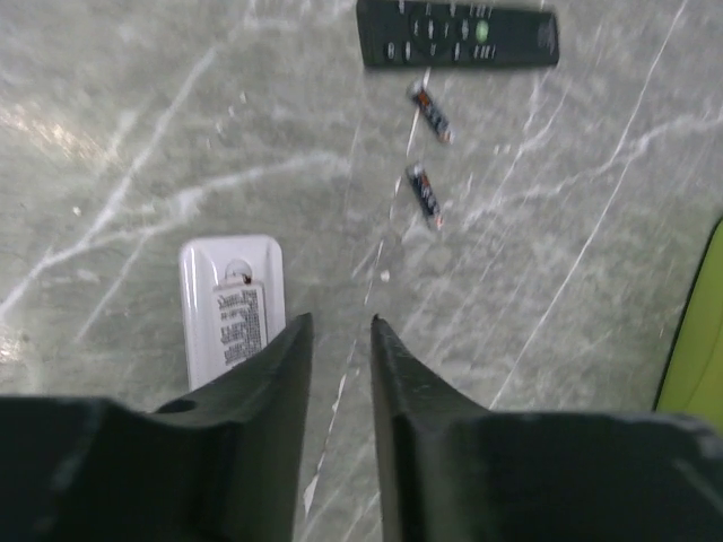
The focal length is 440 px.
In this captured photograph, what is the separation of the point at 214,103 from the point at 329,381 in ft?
0.539

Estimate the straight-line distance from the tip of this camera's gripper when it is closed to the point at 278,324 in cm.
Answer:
8.5

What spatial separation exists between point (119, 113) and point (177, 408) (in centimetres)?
17.4

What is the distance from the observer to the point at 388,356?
109mm

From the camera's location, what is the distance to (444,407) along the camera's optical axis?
7.8 cm

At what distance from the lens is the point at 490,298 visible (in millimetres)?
318

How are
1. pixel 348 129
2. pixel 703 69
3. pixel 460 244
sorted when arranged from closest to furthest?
pixel 348 129 → pixel 460 244 → pixel 703 69

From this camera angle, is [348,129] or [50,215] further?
[348,129]

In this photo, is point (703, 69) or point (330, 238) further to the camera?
point (703, 69)

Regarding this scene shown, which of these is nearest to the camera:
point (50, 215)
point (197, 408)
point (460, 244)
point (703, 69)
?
point (197, 408)

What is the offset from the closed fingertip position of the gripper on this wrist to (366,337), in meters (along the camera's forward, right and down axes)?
(0.124, 0.010, 0.021)

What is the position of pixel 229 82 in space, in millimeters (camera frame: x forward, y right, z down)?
(219, -65, -95)

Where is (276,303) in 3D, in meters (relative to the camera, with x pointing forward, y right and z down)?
(0.224, -0.042, 0.015)

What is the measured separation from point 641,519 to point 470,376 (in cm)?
30.0

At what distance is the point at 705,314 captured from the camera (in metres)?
0.424

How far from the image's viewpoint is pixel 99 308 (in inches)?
7.99

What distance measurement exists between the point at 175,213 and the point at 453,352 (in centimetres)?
19.9

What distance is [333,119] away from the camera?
0.247m

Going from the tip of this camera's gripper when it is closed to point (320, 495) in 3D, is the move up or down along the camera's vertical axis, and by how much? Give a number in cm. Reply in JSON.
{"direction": "down", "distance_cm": 11.8}

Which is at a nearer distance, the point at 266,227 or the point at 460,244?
the point at 266,227

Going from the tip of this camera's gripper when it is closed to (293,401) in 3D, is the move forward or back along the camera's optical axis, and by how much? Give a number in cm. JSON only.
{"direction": "back", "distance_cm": 4.5}

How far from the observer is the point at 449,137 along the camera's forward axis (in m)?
0.277

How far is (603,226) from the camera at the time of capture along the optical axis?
37.1cm

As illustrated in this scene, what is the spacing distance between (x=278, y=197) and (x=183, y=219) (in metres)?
0.050

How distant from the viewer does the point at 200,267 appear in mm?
203

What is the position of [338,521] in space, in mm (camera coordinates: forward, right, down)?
(278, -14, 157)

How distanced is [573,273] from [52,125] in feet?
1.168
